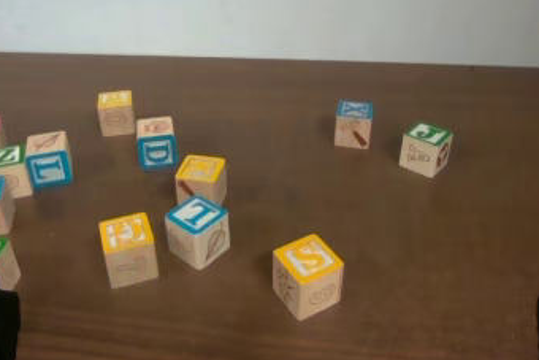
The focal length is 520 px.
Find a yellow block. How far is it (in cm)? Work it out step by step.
Position in the image: (309, 259)
Opposite edges: (287, 267), (331, 249)
Span in the image = sqrt((331 - 287)^2 + (267 - 249)^2) = 48 px
Actual span: about 2.9 cm
Distance = focal length * actual span / span in the image = 520 * 2.9 / 48 = 31.4 cm
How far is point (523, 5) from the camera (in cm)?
59.0
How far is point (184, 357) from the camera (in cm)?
28.0
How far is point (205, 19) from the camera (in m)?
0.629
